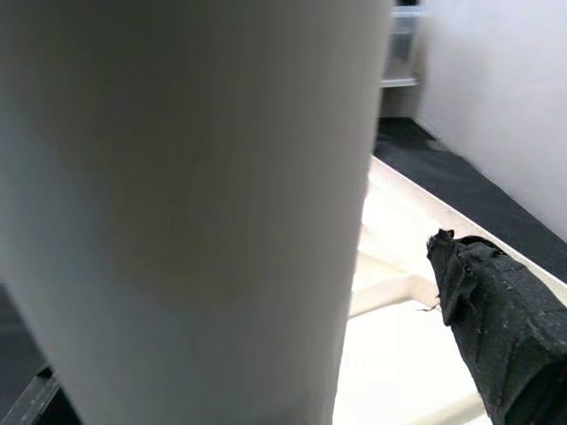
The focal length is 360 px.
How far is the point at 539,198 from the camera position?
1.544 ft

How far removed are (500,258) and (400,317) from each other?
0.901ft

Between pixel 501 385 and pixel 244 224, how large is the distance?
2.28 inches

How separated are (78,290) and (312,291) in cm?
3.2

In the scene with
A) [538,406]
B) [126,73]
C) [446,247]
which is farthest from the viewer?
[446,247]

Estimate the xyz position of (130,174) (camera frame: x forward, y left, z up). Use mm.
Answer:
(38, 16, 4)

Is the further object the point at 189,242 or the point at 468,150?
the point at 468,150

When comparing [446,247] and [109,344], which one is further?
[446,247]

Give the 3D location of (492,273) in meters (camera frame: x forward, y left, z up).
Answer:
(0.075, -0.043, -0.013)

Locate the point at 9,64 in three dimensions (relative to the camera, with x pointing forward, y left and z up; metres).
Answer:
(0.033, 0.026, 0.014)

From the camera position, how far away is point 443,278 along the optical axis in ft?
0.295

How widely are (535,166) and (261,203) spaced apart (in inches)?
21.52

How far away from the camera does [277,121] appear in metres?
0.039

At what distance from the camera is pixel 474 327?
7.5 cm

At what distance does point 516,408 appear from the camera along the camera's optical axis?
0.203 feet

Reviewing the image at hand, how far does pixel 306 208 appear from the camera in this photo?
0.151 ft

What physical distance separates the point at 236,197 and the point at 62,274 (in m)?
0.027

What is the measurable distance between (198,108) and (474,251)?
74 mm

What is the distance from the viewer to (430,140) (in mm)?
699

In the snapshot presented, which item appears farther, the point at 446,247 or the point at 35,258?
the point at 446,247

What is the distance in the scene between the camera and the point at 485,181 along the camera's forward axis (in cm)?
57.0

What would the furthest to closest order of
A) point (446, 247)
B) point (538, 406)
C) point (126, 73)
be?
point (446, 247) → point (538, 406) → point (126, 73)

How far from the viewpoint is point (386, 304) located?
34.8 centimetres
